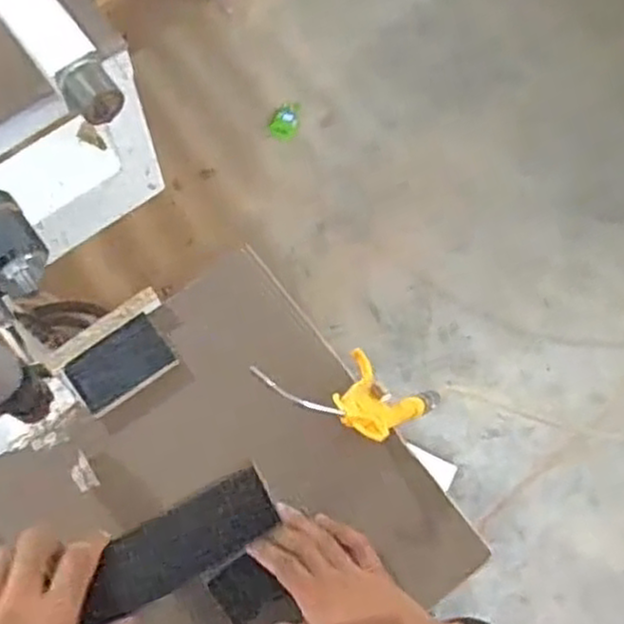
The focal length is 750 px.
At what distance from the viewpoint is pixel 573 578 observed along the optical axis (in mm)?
1510

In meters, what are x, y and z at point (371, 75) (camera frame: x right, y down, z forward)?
(0.132, -0.527, 1.686)

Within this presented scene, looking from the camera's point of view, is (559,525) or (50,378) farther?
(559,525)

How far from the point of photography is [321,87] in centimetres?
167.2

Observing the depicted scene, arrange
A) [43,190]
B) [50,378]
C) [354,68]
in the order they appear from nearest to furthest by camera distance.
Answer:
[50,378] → [43,190] → [354,68]

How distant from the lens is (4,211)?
0.727m

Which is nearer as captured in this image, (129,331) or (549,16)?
(129,331)

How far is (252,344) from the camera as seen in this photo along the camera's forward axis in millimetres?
728

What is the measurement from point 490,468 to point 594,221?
23.73 inches

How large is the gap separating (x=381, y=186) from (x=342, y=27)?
0.358 metres

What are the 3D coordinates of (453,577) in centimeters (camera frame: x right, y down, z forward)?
(12.6, 23.7, 67.7)

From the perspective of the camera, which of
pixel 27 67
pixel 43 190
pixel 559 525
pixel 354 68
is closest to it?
pixel 27 67

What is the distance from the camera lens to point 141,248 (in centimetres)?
155.3

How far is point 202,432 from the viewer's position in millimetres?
713

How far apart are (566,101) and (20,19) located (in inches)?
49.33

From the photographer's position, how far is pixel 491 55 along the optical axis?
65.54 inches

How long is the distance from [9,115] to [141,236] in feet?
2.397

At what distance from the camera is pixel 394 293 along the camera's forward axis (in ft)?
5.395

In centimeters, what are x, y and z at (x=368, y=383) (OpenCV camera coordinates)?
(5.3, 6.6, 70.5)

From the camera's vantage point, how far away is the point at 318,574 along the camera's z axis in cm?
63.4

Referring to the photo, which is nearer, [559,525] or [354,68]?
[559,525]

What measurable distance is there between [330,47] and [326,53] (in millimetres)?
17

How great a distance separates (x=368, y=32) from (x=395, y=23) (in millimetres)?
61
